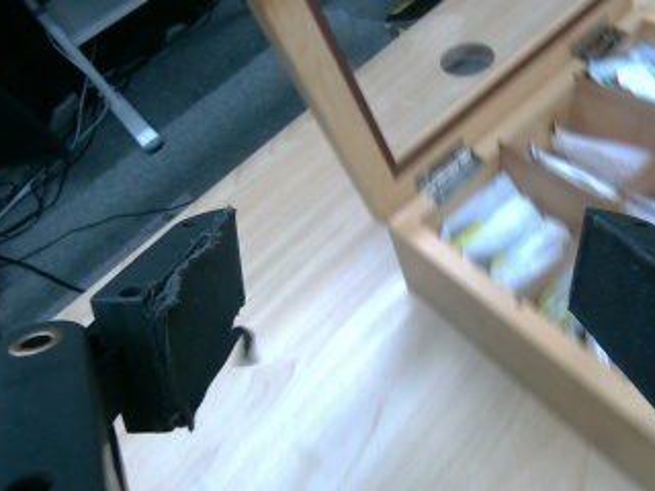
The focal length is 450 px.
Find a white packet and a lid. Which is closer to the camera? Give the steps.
White packet: at (613, 158), depth: about 25.6 cm
Lid: at (400, 117), depth: about 38.9 cm
Depths: 25.6 < 38.9
Closer to the camera: white packet
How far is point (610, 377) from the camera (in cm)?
17.3
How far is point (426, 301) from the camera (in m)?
0.284
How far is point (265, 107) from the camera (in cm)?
153.9
